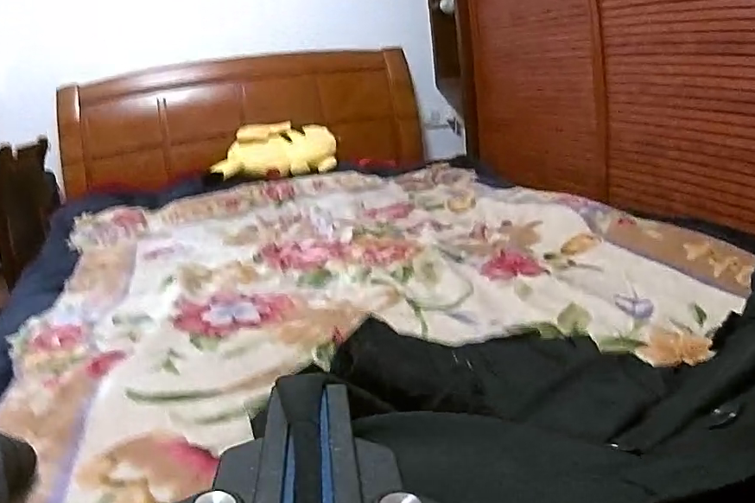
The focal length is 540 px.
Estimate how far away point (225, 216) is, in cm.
150.5
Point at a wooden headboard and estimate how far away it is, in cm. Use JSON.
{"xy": [147, 129], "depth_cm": 182.9}
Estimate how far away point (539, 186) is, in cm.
154.3
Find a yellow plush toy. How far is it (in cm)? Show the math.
Location: (267, 149)
Edge pixels: (228, 152), (336, 145)
Apparent span = sqrt((336 - 228)^2 + (152 - 145)^2) = 108 px
Actual span ≈ 36.7 cm
Distance = focal length * actual span / apparent span = 540 * 36.7 / 108 = 183.5 cm
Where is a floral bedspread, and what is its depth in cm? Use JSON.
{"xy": [175, 324], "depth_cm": 80.1}
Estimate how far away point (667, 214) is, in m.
1.052
